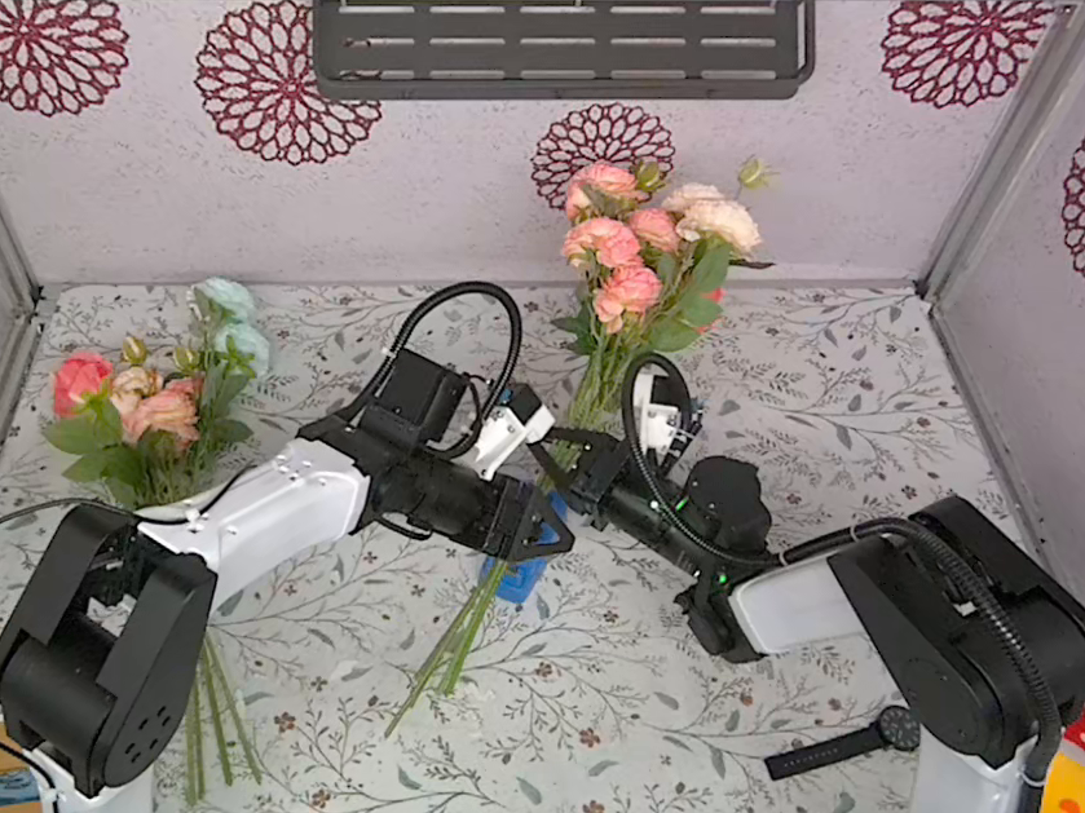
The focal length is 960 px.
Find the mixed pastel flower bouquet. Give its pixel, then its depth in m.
(148, 427), 1.009 m
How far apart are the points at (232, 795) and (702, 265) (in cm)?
64.1
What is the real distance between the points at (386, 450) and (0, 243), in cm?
74.0
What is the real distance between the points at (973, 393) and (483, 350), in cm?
61.4
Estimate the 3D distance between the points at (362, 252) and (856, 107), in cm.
61.1
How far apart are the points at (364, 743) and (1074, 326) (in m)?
0.852
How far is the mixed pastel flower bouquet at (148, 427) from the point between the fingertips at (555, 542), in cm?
44.5
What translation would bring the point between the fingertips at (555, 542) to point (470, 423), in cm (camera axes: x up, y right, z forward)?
10.9, -7.8, -4.9
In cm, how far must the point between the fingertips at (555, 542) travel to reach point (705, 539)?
15.6
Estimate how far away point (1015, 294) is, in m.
1.132
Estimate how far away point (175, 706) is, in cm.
52.8
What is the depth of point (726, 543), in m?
0.748
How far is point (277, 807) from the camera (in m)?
0.840
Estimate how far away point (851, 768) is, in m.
0.856
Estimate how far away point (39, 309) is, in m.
1.256
